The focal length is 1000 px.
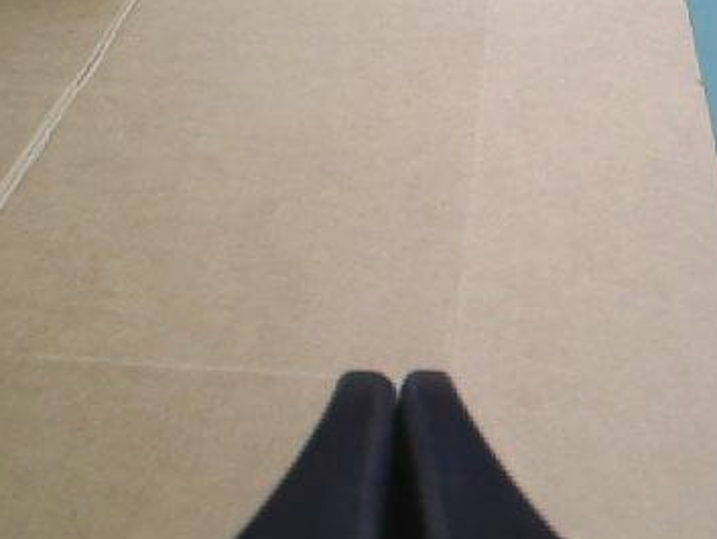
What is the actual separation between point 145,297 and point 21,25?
0.641ft

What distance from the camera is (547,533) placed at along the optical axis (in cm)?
8.6

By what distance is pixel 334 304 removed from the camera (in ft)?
1.18

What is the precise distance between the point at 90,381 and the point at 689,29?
340 mm

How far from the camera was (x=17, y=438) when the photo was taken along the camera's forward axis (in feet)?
1.03

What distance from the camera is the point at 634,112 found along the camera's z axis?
444 millimetres

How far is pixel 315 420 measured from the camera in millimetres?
319

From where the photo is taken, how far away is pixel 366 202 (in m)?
0.40

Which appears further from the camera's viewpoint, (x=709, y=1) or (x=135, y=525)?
(x=709, y=1)

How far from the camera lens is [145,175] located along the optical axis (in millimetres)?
405

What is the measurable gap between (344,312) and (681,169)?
162 mm

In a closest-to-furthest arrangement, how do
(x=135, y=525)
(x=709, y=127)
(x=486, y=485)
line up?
(x=486, y=485) < (x=135, y=525) < (x=709, y=127)

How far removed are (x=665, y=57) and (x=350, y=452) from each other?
0.42 meters

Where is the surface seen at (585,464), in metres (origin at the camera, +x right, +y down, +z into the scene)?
(0.069, 0.059, 0.309)

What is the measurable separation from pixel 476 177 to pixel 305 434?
14.7 centimetres

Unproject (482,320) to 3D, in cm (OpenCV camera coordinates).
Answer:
(4.3, 1.8, 35.3)

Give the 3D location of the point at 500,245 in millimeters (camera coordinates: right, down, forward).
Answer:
(54, -9, 381)

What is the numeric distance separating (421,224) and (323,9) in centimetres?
17.1

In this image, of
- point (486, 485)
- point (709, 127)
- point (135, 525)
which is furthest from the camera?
point (709, 127)

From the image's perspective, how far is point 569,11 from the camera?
50.7 cm

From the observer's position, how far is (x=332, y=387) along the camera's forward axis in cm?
32.8

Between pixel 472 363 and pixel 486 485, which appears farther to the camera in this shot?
pixel 472 363
